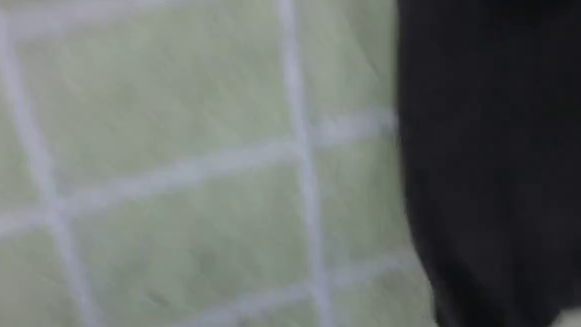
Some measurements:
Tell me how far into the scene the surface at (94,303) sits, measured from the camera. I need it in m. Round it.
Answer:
0.18 m
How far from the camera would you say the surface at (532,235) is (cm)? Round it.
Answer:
21 cm
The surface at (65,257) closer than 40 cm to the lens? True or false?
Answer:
True
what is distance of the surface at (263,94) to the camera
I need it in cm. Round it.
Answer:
17 cm
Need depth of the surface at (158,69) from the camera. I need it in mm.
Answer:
158 mm
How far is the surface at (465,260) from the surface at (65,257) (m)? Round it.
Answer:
0.09 m
